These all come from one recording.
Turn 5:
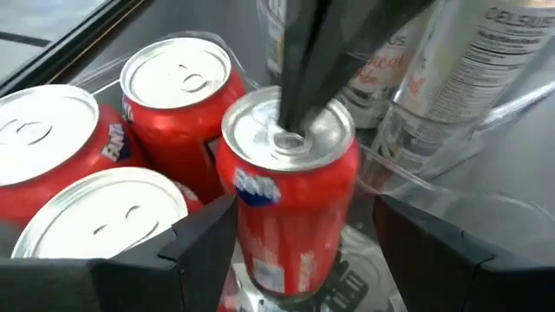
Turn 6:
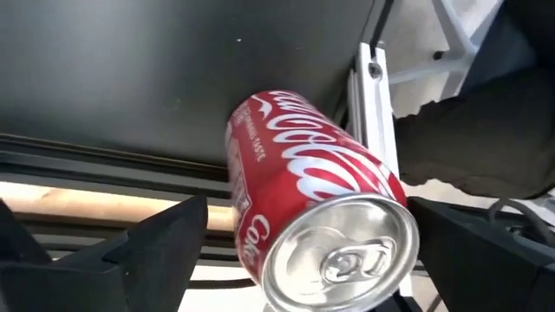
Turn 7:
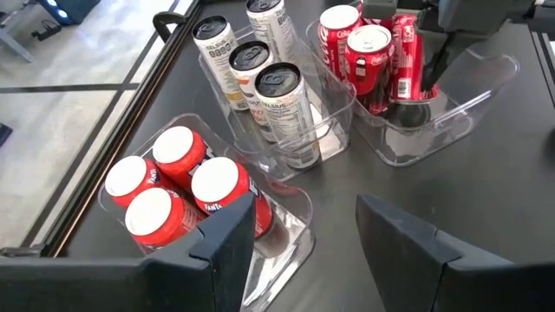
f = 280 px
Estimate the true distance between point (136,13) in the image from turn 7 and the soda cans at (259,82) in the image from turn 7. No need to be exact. It comes to 326 centimeters.
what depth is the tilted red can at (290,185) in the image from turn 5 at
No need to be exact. 10 centimeters from the camera.
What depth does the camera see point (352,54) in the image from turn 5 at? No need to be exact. The camera is 9 centimeters from point (352,54) in the image from turn 5.
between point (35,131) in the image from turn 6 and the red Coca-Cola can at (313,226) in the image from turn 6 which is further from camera Point (35,131) in the image from turn 6 is further.
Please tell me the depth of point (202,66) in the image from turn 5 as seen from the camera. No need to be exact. Point (202,66) in the image from turn 5 sits about 15 centimeters away.
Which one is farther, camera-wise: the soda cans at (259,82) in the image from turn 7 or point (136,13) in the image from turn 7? Point (136,13) in the image from turn 7 is more distant.
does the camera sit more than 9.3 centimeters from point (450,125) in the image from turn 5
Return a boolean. True
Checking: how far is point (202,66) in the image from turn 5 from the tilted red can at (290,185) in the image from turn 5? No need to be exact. I'd say 8 centimeters.
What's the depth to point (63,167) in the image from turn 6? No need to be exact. Maybe 17 centimeters.
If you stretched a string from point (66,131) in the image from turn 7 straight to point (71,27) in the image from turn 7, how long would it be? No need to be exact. Just about 170 centimeters.
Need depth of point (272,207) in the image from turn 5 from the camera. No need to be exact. Its depth is about 11 centimeters.
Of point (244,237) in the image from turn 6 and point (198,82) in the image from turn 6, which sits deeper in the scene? Point (198,82) in the image from turn 6 is the more distant one.
